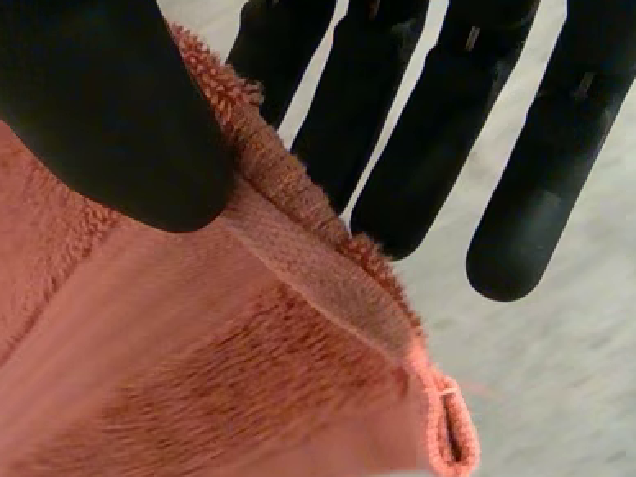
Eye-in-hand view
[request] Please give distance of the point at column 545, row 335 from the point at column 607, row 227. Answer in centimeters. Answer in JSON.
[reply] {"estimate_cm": 9.9}
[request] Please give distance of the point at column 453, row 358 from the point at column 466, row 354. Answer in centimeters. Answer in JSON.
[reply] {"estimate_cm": 1.1}
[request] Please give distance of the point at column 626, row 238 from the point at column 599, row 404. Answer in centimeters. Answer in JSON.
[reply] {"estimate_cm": 13.6}
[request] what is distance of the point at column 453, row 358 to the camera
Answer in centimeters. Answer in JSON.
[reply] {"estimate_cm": 53.0}
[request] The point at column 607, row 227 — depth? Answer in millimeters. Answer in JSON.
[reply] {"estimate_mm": 520}
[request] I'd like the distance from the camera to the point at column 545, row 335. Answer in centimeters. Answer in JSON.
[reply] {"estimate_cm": 52.5}
